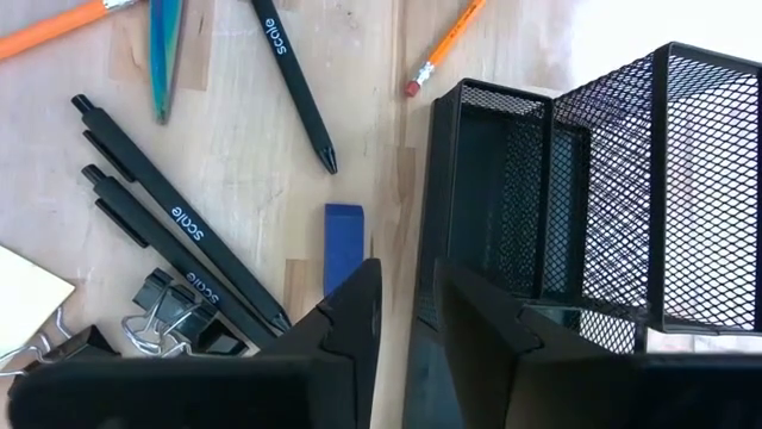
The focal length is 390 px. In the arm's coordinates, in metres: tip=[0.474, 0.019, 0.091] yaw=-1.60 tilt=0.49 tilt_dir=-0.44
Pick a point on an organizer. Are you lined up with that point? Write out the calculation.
Organizer: pixel (595, 192)
Going straight down, the gripper lands at: (360, 266)
Error right in the picture ~ 0.132 m
Error up in the picture ~ 0.042 m
Picture right, in the arm's axes = (cos(yaw), sin(yaw)) = (cos(-1.60), sin(-1.60)) = (-0.029, -1.000)
Picture up, in the arm's axes = (-sin(yaw), cos(yaw)) = (1.000, -0.029)
Move = error right * picture right + error up * picture up = 0.132 * (-0.029, -1.000) + 0.042 * (1.000, -0.029) = (0.038, -0.133) m
New position = tip + move = (0.474, 0.019) + (0.038, -0.133) = (0.512, -0.114) m
Distance to move = sqrt(0.038**2 + (-0.133)**2) = 0.138 m
Lined up (within 0.02 m)? 0.138 >= 0.02, so no
